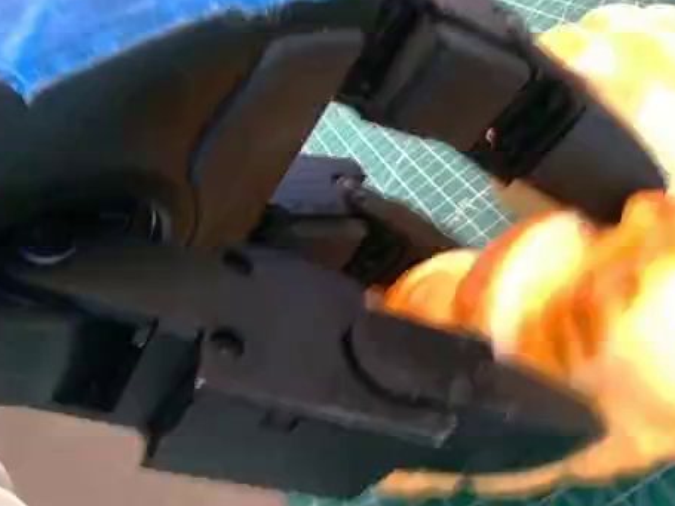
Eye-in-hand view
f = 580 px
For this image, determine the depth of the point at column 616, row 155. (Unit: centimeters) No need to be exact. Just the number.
11
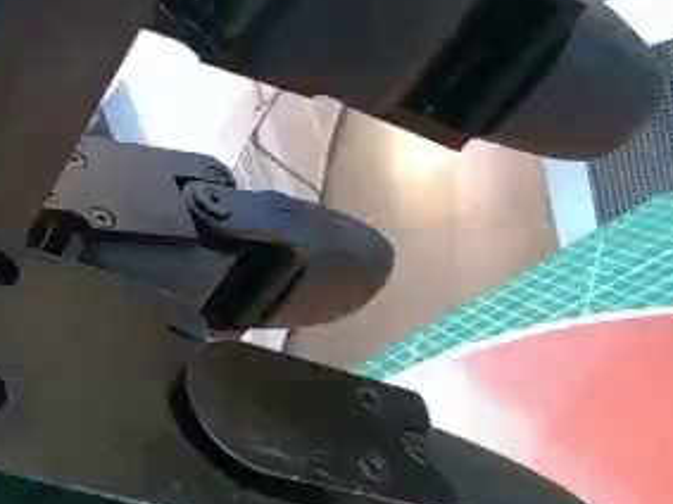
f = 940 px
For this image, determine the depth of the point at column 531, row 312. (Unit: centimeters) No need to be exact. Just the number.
47
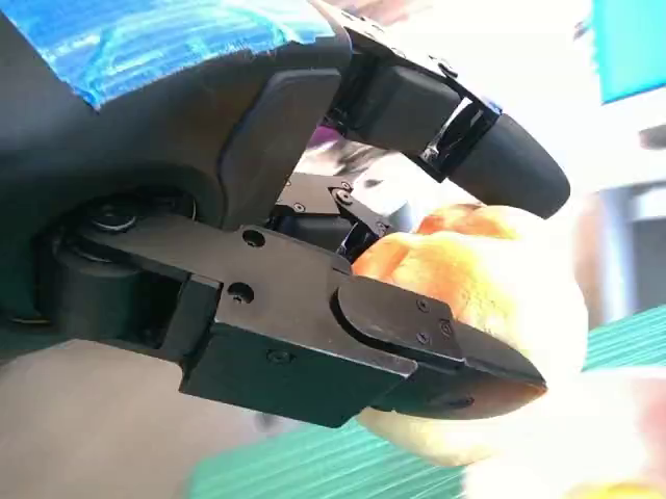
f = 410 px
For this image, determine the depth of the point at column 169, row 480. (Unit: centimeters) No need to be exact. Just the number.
41
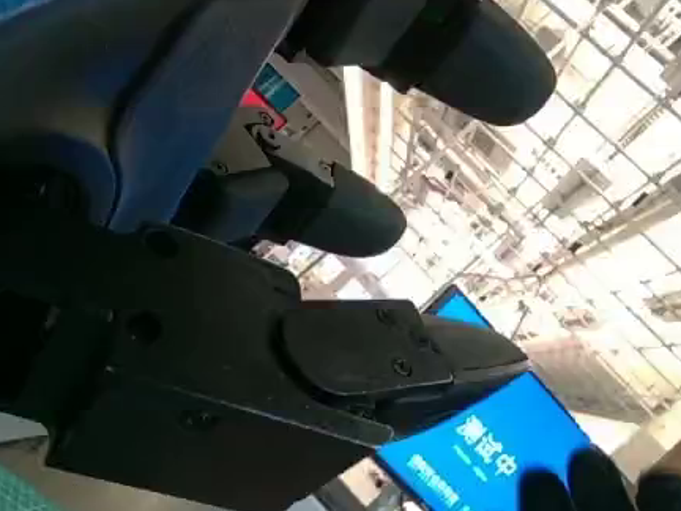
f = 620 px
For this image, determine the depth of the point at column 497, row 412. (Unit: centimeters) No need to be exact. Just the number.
113
